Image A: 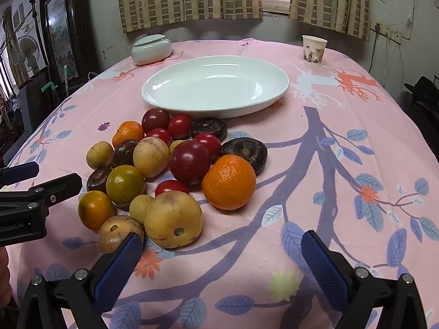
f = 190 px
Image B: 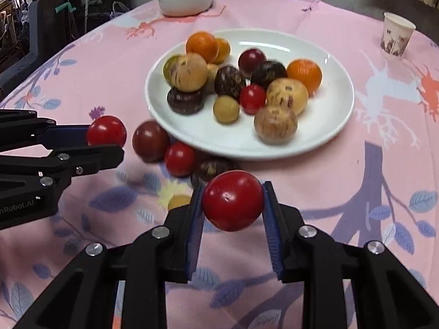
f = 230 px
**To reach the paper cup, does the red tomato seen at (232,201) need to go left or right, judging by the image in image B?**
Right

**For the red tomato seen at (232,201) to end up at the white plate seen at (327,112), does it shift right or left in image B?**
Right

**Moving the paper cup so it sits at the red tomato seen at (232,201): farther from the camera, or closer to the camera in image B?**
Closer

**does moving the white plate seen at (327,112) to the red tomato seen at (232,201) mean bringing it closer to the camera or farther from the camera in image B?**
Closer

